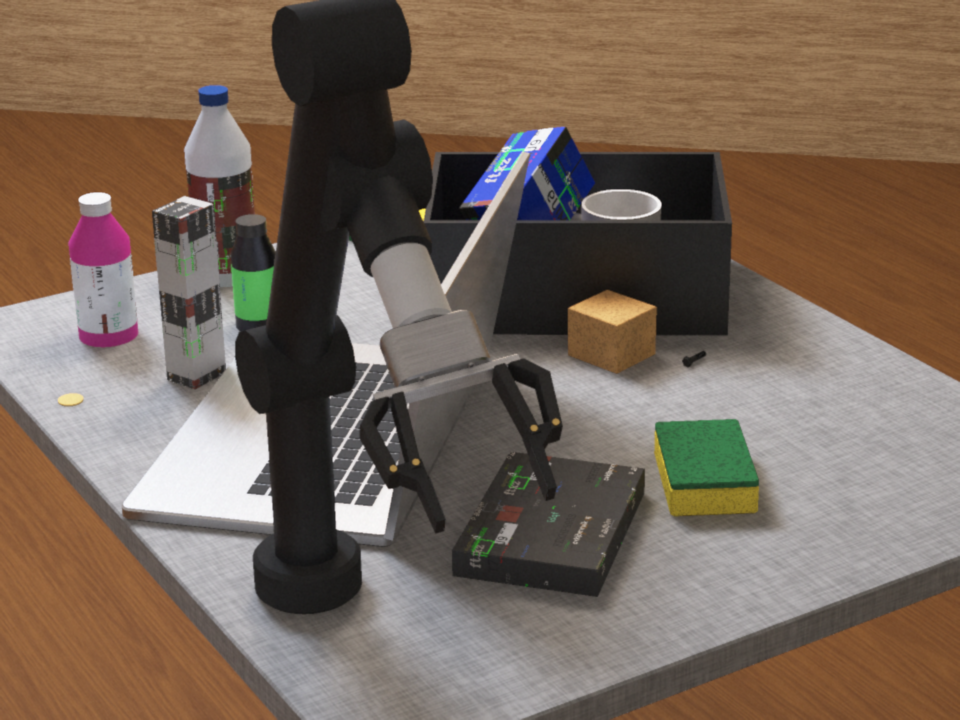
(1) What is the depth value of the sponge seen at (706, 467) (metres)? Round it.
Solution: Approx. 1.7 m.
(2) What is the depth value of the bottle seen at (251, 271) (metres)? Round it.
Solution: Approx. 2.0 m.
(3) What is the depth value of the box seen at (611, 331) (metres)? Round it.
Solution: Approx. 2.0 m.
(4) What is the depth value of the coin seen at (70, 400) (metres)? Round it.
Solution: Approx. 1.9 m.
(5) What is the depth value of the point at (137, 672) (metres)? Round it.
Solution: Approx. 2.9 m.
(6) What is the depth value of the point at (872, 161) (metres)? Round it.
Solution: Approx. 4.6 m.
(7) Depth of the point at (174, 164) from the viewer (metres)? Round it.
Solution: Approx. 4.7 m.
(8) What is the distance between the camera and the point at (844, 546) (metres)? Round it.
Solution: Approx. 1.7 m.
